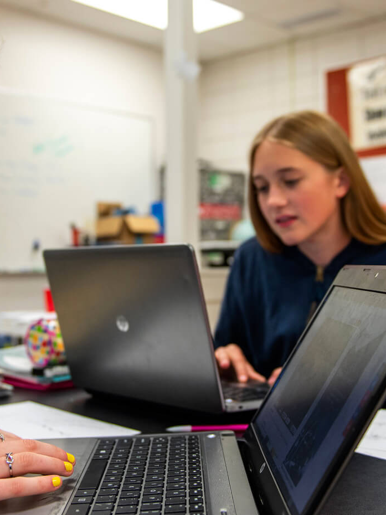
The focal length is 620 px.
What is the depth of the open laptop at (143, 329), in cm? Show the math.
Edge pixels: (45, 252), (260, 404)
True size ≈ 43.6 cm
Apparent size = √((260 - 45)² + (404 - 252)²) = 263 px
Depth = focal length · true size / apparent size = 620 · 43.6 / 263 = 102.8 cm
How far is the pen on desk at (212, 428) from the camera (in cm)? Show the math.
Edge pixels: (167, 428), (247, 428)
True size ≈ 12.4 cm
Apparent size = 247 - 167 = 80 px
Depth = focal length · true size / apparent size = 620 · 12.4 / 80 = 96.1 cm
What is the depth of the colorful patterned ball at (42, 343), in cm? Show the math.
Edge pixels: (44, 317), (44, 367)
True size ≈ 11.2 cm
Apparent size = 367 - 317 = 50 px
Depth = focal length · true size / apparent size = 620 · 11.2 / 50 = 138.9 cm
